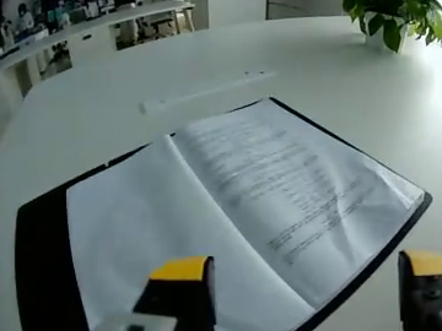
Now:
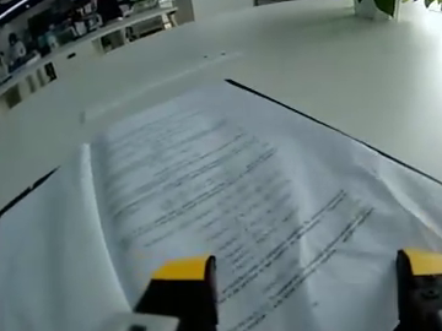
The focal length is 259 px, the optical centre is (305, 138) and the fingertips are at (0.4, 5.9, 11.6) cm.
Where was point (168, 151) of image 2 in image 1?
[247, 148]
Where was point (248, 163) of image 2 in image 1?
[304, 161]
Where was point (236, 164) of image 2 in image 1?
[296, 161]
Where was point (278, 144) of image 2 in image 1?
[321, 152]
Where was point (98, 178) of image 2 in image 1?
[193, 160]
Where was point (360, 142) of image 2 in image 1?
[371, 158]
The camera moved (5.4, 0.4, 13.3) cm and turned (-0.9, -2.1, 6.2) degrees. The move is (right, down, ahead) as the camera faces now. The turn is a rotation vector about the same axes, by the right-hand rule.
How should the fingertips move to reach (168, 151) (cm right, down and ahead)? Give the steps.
Same point in image 1: (247, 148)
Lens distortion: too large to triangulate
Depth by eye ~ 19.5 cm
Right of the camera ~ -11.4 cm
Down from the camera ~ 1.1 cm
Offset = (right, down, depth) - fingertips = (-11.4, 1.1, 19.5) - (0.4, 5.9, 11.6) = (-11.8, -4.8, 7.9) cm
Would the fingertips close on that exact spot? no
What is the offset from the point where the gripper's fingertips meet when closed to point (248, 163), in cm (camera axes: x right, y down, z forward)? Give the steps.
Same point in image 1: (304, 161)
Lens distortion: small
Without the rotation = (304, 161) rotated by (0.9, 2.1, -6.2) degrees = (316, 156)
Parallax in x = 316 - 248 = 68 px
Pixels from centre = 316 - 305 = 11 px
Depth = (focal length * move right - pixels from centre * move ahead) / parallax = (259 * 5.4 - 11 * 13.3) / 68 = (1398.6 - 146.3) / 68 = 1252.3 / 68 = 18.4 cm
Right of the camera = (x - centre x) * depth / focal length = (248 - 305) * 18.4 / 259 = -4.0 cm
Down from the camera = (y - centre y) * depth / focal length = (163 - 138) * 18.4 / 259 = 1.8 cm
Offset = (right, down, depth) - fingertips = (-4.0, 1.8, 18.4) - (0.4, 5.9, 11.6) = (-4.4, -4.1, 6.8) cm
Would the fingertips close on that exact spot? no
